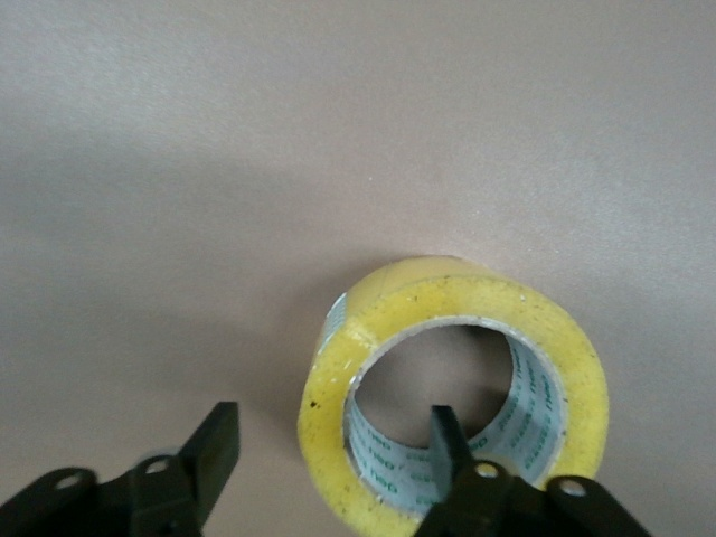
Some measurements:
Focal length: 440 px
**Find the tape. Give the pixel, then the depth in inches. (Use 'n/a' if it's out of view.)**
449,300, 5 in

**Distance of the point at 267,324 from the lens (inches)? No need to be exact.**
The distance between the camera and the point at 267,324 comes out to 8 in.

